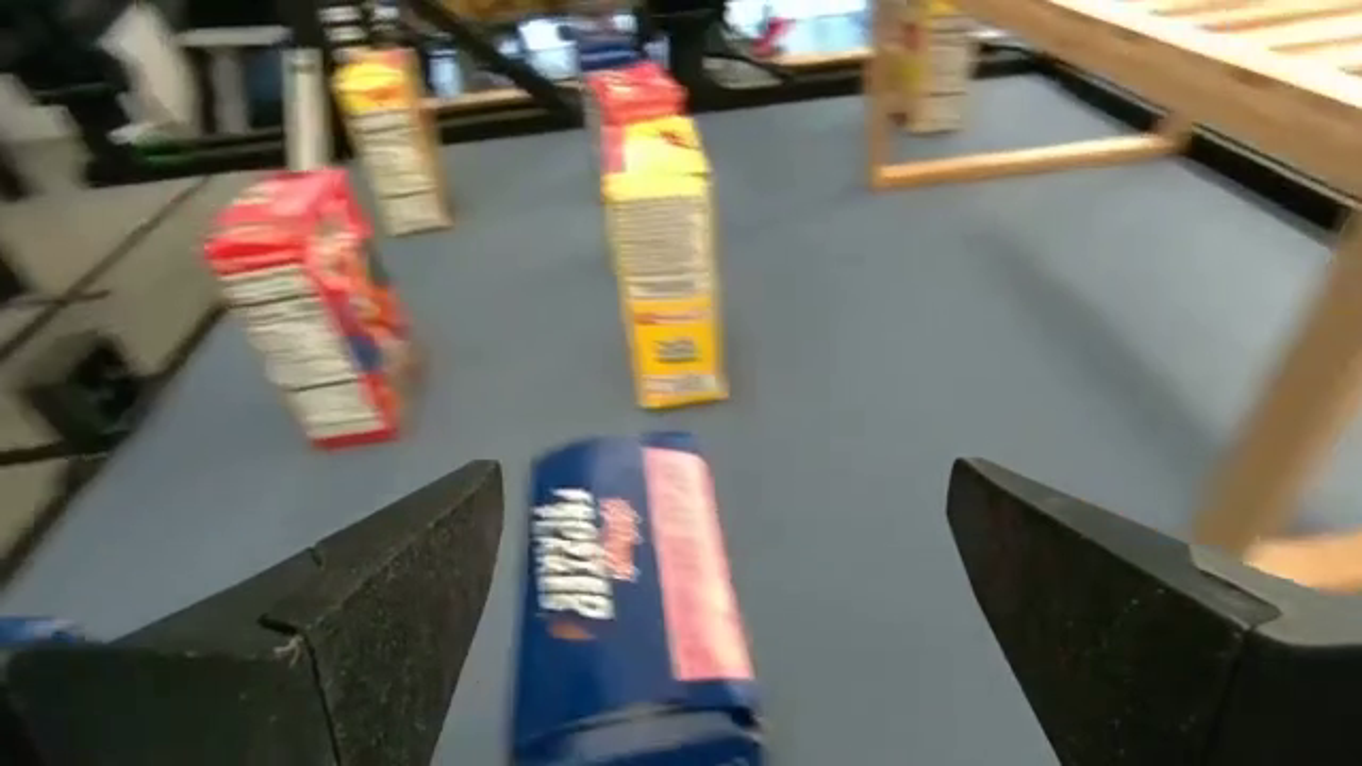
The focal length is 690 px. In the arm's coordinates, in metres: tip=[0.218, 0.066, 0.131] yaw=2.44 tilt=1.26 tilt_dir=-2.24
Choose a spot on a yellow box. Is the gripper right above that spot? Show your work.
Yellow box: at (654, 179)
Spot straight below the gripper: (749, 582)
Offset right in the image ~ -0.023 m
Offset up in the image ~ 0.199 m
Image right, in the arm's axes = (cos(yaw), sin(yaw)) = (cos(2.44), sin(2.44)) = (-0.764, 0.645)
Image up, in the arm's axes = (-sin(yaw), cos(yaw)) = (-0.645, -0.764)
Move = offset right * image right + offset up * image up = -0.023 * (-0.764, 0.645) + 0.199 * (-0.645, -0.764) = (-0.111, -0.167) m
New position = tip + move = (0.218, 0.066) + (-0.111, -0.167) = (0.107, -0.101) m
Length of the move = sqrt((-0.111)**2 + (-0.167)**2) = 0.201 m
Lined up (within 0.02 m)? 0.201 >= 0.02, so no
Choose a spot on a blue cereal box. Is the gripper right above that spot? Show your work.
Blue cereal box: at (635, 688)
Spot straight below the gripper: (749, 582)
Offset right in the image ~ -0.019 m
Offset up in the image ~ -0.020 m
Image right, in the arm's axes = (cos(yaw), sin(yaw)) = (cos(2.44), sin(2.44)) = (-0.764, 0.645)
Image up, in the arm's axes = (-sin(yaw), cos(yaw)) = (-0.645, -0.764)
Move = offset right * image right + offset up * image up = -0.019 * (-0.764, 0.645) + (-0.020) * (-0.645, -0.764) = (0.027, 0.003) m
New position = tip + move = (0.218, 0.066) + (0.027, 0.003) = (0.245, 0.069) m
Length of the move = sqrt(0.027**2 + 0.003**2) = 0.027 m
Lined up (within 0.02 m)? 0.027 >= 0.02, so no
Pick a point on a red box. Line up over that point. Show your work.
Red box: at (309, 294)
Spot straight below the gripper: (749, 582)
Offset right in the image ~ -0.184 m
Offset up in the image ~ 0.190 m
Image right, in the arm's axes = (cos(yaw), sin(yaw)) = (cos(2.44), sin(2.44)) = (-0.764, 0.645)
Image up, in the arm's axes = (-sin(yaw), cos(yaw)) = (-0.645, -0.764)
Move = offset right * image right + offset up * image up = -0.184 * (-0.764, 0.645) + 0.190 * (-0.645, -0.764) = (0.018, -0.264) m
New position = tip + move = (0.218, 0.066) + (0.018, -0.264) = (0.236, -0.198) m
Length of the move = sqrt(0.018**2 + (-0.264)**2) = 0.265 m
Already lined up (within 0.02 m)? 0.265 >= 0.02, so no
